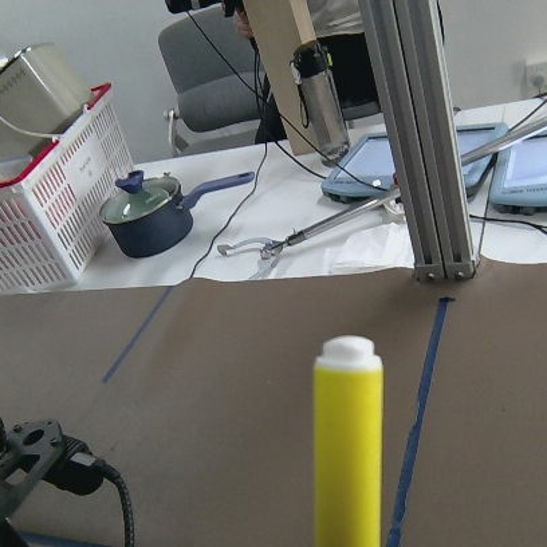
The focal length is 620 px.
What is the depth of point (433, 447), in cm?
54.1
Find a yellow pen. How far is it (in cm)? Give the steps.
Position in the image: (349, 369)
Endpoints: (315, 490), (380, 490)
Size in the image = 380 - 315 = 65 px
Real size ≈ 1.4 cm
Depth = focal length * real size / size in the image = 620 * 1.4 / 65 = 13.4 cm
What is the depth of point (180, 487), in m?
0.59
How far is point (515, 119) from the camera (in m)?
1.15
